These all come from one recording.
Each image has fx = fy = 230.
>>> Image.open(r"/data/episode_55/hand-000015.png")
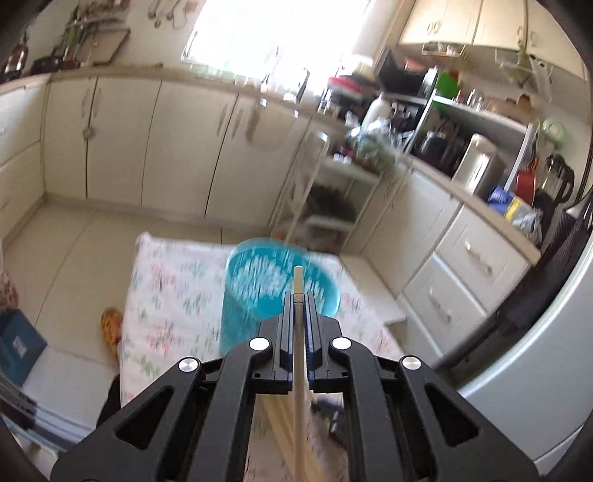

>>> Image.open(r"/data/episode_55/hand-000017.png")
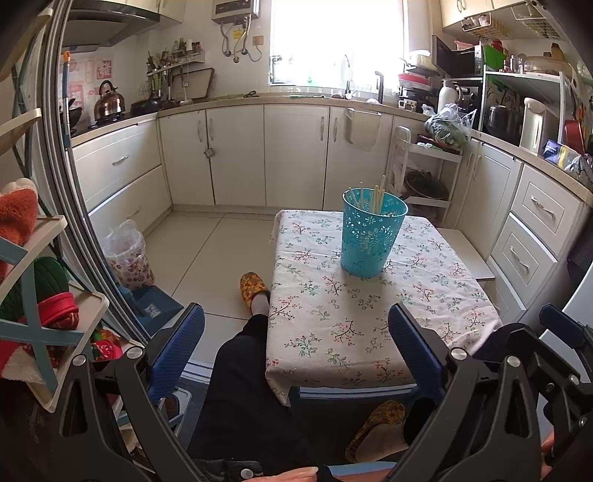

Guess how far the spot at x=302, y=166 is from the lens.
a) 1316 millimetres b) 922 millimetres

a)

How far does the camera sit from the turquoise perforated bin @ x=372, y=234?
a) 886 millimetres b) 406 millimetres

b)

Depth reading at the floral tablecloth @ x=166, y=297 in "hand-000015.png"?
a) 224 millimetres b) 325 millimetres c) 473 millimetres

b)

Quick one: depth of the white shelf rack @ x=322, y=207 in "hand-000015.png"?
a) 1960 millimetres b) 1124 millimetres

b)

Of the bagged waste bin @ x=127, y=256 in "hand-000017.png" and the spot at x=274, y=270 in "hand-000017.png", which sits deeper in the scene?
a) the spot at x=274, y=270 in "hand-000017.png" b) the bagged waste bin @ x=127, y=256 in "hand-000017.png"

b)

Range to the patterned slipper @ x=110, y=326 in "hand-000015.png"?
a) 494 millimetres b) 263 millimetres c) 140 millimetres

a)

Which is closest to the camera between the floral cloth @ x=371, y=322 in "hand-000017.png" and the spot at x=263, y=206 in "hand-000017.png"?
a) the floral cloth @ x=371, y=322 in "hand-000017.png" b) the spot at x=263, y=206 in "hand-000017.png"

a)

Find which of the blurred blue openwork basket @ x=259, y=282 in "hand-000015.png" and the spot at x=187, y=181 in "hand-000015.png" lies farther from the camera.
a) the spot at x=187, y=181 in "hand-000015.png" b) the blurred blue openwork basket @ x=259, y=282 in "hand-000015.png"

a)

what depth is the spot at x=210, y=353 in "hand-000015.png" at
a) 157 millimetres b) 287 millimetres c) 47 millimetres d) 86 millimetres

b)

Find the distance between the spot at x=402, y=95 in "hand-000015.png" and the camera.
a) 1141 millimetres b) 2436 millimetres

a)

